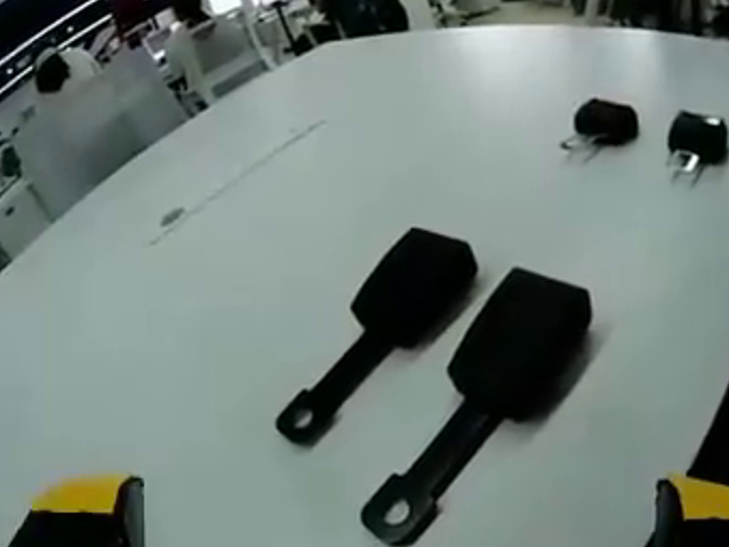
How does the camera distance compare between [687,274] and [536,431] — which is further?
[687,274]

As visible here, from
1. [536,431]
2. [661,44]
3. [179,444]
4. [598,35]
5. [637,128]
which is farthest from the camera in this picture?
[598,35]

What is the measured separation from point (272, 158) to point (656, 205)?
0.472 meters

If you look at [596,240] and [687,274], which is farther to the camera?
[596,240]

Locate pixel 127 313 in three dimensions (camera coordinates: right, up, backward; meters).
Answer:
(-0.246, -0.042, -0.428)

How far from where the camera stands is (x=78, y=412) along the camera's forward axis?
339mm

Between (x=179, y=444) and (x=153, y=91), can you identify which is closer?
(x=179, y=444)

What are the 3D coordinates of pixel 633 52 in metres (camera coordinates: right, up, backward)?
(0.367, 0.305, -0.496)

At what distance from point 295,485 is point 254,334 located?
133 millimetres

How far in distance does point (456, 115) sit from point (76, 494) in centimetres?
50.7

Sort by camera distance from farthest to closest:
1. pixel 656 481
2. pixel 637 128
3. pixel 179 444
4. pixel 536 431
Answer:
pixel 637 128
pixel 179 444
pixel 536 431
pixel 656 481

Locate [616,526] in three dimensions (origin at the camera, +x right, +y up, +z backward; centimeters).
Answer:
(10.4, -10.9, -15.0)

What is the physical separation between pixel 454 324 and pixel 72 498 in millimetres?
228

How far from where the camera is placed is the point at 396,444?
0.225 metres

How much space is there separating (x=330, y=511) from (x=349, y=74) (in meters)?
0.769

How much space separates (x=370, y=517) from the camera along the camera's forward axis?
0.194m

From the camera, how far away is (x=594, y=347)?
221 millimetres

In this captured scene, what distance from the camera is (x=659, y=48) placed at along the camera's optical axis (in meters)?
0.489

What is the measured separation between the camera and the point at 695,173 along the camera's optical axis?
285mm

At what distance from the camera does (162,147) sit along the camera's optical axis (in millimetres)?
931

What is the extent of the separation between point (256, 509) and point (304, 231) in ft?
0.844

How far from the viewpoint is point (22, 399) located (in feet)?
1.281

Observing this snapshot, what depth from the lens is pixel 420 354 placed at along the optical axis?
0.264 metres
